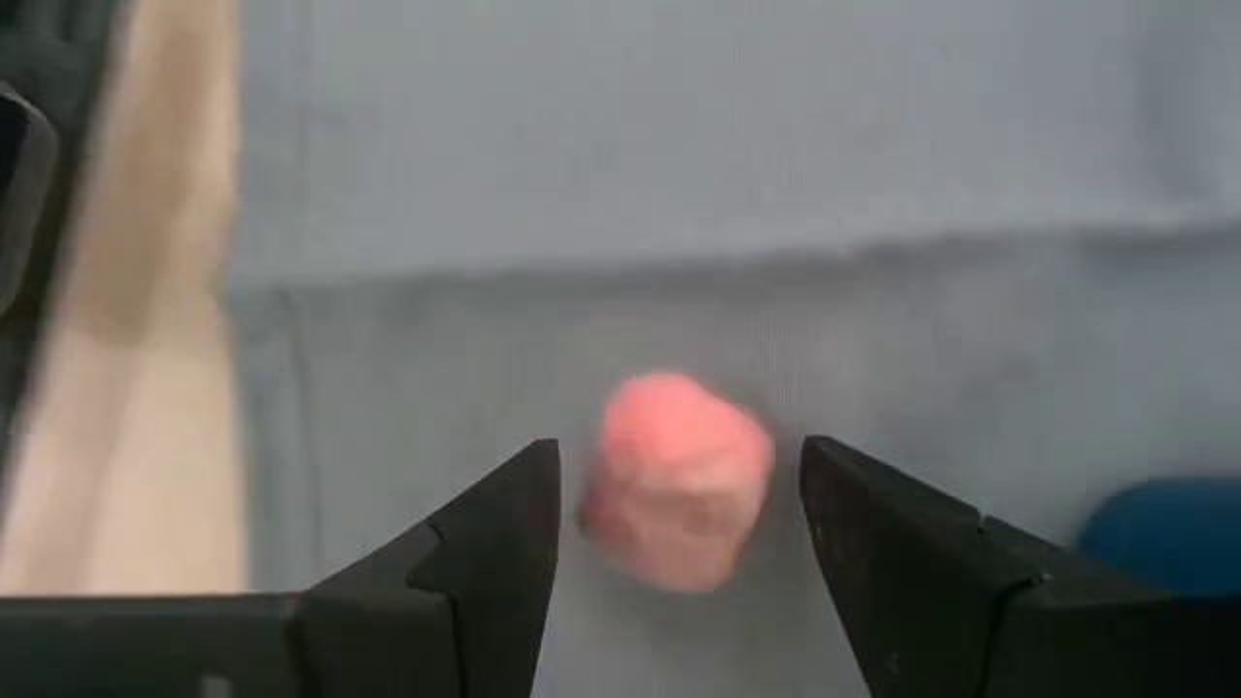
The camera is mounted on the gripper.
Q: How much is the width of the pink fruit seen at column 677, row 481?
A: 1.2 inches.
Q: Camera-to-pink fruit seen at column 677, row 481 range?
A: 4.1 inches.
